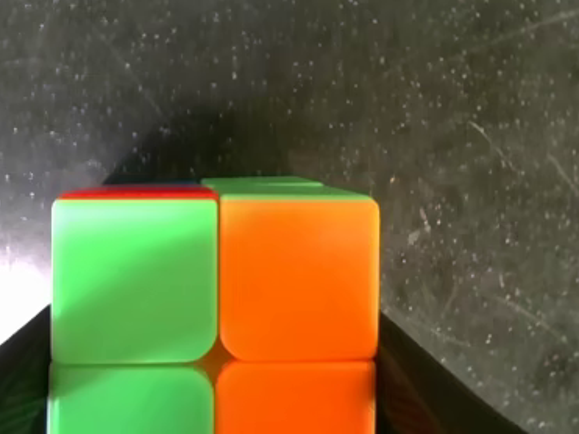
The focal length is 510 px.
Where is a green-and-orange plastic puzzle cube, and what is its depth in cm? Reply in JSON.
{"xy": [216, 270], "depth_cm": 7.7}
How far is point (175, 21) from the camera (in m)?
0.128
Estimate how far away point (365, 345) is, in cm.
7.8
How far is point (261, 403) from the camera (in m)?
0.076
